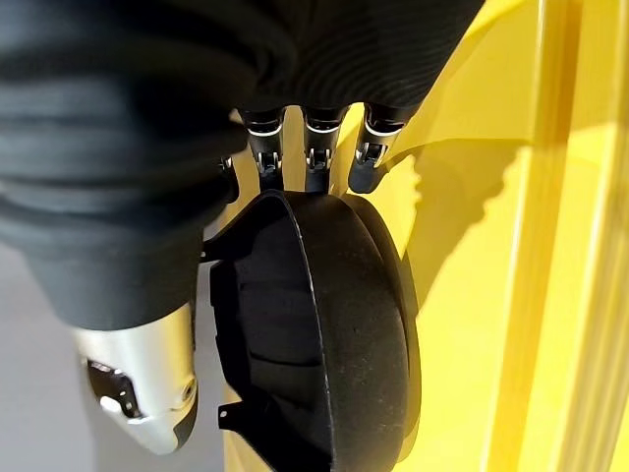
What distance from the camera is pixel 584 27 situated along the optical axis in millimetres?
98

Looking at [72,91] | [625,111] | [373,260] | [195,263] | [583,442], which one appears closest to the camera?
[72,91]

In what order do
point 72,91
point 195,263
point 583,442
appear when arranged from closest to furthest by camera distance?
point 72,91, point 195,263, point 583,442

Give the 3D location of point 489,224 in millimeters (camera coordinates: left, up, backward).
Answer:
(-83, 12, -137)

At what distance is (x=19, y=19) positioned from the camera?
1.34 inches

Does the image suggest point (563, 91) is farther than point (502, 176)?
No

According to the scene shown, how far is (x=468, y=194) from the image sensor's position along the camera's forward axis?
143mm

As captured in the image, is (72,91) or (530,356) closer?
(72,91)

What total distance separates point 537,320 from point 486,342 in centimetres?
2.7

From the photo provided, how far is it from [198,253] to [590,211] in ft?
0.41

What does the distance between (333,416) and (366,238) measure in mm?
93

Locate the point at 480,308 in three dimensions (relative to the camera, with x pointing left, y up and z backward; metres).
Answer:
(-0.085, -0.027, -0.146)

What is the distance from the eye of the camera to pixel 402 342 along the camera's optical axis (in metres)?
0.17

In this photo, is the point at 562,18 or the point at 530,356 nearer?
the point at 562,18

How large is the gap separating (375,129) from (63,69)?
107 millimetres

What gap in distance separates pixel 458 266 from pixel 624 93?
84mm

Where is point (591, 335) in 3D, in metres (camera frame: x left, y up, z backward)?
(-0.103, -0.030, -0.110)

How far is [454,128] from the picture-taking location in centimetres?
14.3

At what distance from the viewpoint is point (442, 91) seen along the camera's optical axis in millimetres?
145

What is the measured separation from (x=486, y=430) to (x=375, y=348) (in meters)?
0.07

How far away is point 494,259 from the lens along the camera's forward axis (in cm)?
13.7

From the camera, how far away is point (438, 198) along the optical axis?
0.15 meters

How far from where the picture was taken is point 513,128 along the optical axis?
12.3cm
